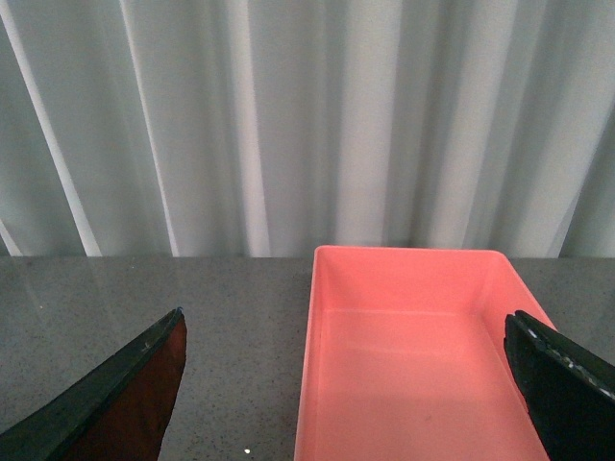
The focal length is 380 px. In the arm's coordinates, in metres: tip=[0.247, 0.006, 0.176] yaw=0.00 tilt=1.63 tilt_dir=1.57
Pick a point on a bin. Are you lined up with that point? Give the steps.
Bin: at (413, 354)
Going straight down, the gripper lands: below the picture
Error right in the picture ≈ 0.114 m
Error up in the picture ≈ 0.280 m
Picture right, in the arm's axes = (cos(yaw), sin(yaw)) = (cos(0.00), sin(0.00)) = (1.000, 0.000)
Picture up, in the arm's axes = (-sin(yaw), cos(yaw)) = (0.000, 1.000)
Move = error right · picture right + error up · picture up = 0.114 · (1.000, 0.000) + 0.280 · (0.000, 1.000) = (0.114, 0.280) m
New position = tip + move = (0.247, 0.006) + (0.114, 0.280) = (0.361, 0.286) m
Distance to move = √(0.114² + 0.280²) = 0.302 m
Lined up (within 0.02 m)? 0.302 ≥ 0.02, so no
